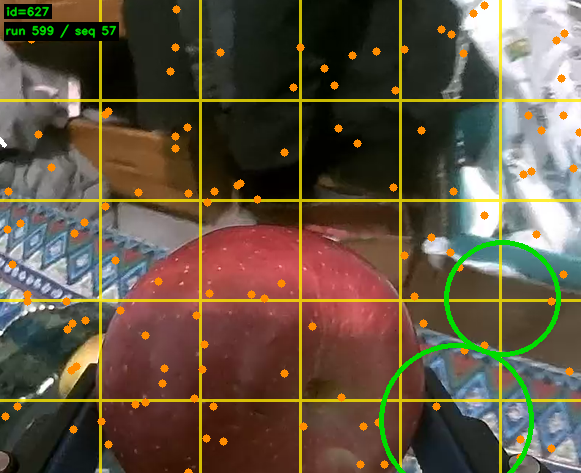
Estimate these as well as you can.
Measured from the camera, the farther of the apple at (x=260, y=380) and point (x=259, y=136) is point (x=259, y=136).
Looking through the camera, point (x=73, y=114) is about 35 in away.
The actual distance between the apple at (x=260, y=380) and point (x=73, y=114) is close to 38 in.
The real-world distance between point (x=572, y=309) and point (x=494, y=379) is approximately 10 in.
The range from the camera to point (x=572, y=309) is 18 in.
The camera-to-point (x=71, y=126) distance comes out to 35 in.
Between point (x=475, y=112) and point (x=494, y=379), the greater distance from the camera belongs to point (x=475, y=112).
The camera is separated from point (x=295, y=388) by 3 in.
